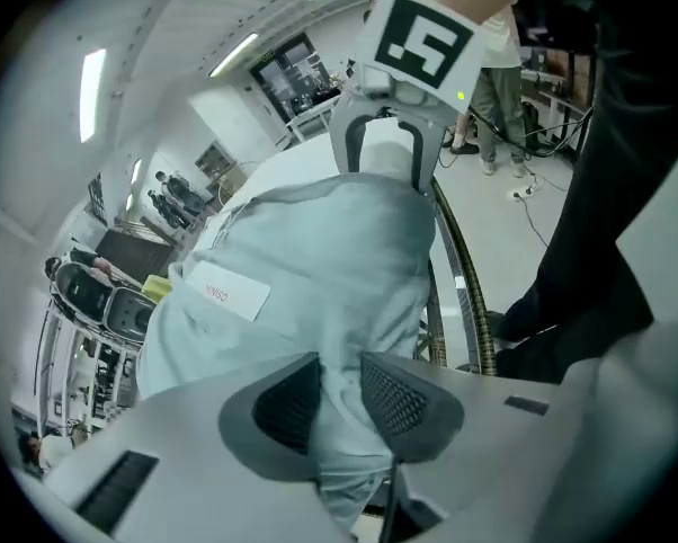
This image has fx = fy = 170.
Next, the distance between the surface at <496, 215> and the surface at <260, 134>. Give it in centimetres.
496 centimetres
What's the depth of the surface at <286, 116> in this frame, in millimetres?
3921 millimetres
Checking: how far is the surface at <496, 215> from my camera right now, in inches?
33 inches
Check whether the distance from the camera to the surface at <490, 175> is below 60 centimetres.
no
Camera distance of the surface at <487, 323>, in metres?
0.14 metres
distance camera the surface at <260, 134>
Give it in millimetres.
3346 millimetres
